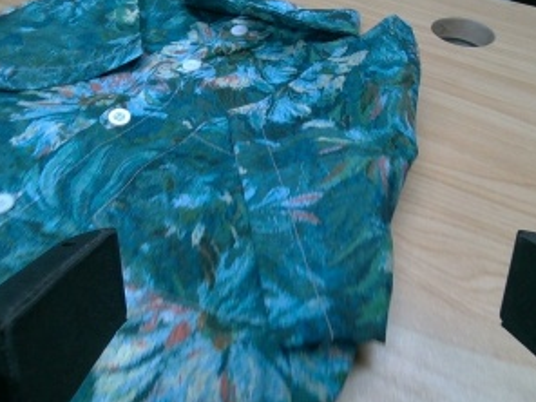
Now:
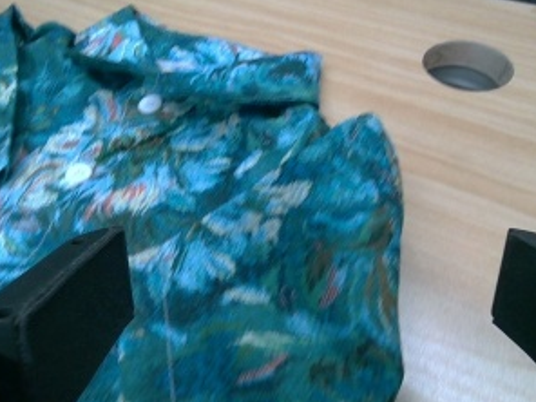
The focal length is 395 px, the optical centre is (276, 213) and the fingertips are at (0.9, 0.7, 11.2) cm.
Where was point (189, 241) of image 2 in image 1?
[278, 98]
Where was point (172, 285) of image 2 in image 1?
[267, 121]
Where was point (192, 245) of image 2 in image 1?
[281, 100]
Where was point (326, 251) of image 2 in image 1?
[375, 86]
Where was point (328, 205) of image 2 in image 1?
[378, 60]
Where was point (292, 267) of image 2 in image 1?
[351, 101]
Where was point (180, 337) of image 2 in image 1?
[275, 144]
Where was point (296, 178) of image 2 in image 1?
[357, 49]
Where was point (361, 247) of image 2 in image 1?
[396, 84]
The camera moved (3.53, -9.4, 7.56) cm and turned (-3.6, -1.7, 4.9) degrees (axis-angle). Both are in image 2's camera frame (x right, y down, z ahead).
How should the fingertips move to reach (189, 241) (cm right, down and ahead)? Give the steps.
In image 1: (278, 98)
Lens distortion: small
Corrected for the turn = (278, 98) rotated by (3.6, 1.7, -4.9) degrees = (279, 70)
Shift in y = 70 - 241 = -171 px
Pixels from centre = 70 - 213 = -143 px
Depth = (focal length * move down - pixels from centre * move ahead) / shift = (395 * (-9.4) - (-143) * 7.56) / (-171) = (-3713 - (-1081.08)) / (-171) = -2631.92 / (-171) = 15.4 cm
Right of the camera = (x - centre x) * depth / focal length = (189 - 276) * 15.4 / 395 = -3.4 cm
Down from the camera = (y - centre y) * depth / focal length = (241 - 213) * 15.4 / 395 = 1.1 cm
Offset = (right, down, depth) - fingertips = (-3.4, 1.1, 15.4) - (0.9, 0.7, 11.2) = (-4.3, 0.4, 4.2) cm
Between the fingers? no
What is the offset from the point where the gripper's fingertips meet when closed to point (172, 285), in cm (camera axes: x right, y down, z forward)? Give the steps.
In image 1: (267, 121)
Lens distortion: small
Corrected for the turn = (267, 121) rotated by (3.6, 1.7, -4.9) degrees = (270, 95)
Shift in y = 95 - 285 = -190 px
Pixels from centre = 95 - 213 = -118 px
Depth = (focal length * move down - pixels from centre * move ahead) / shift = (395 * (-9.4) - (-118) * 7.56) / (-190) = (-3713 - (-892.08)) / (-190) = -2820.92 / (-190) = 14.8 cm
Right of the camera = (x - centre x) * depth / focal length = (172 - 276) * 14.8 / 395 = -3.9 cm
Down from the camera = (y - centre y) * depth / focal length = (285 - 213) * 14.8 / 395 = 2.7 cm
Offset = (right, down, depth) - fingertips = (-3.9, 2.7, 14.8) - (0.9, 0.7, 11.2) = (-4.8, 2.0, 3.6) cm
Between the fingers? no
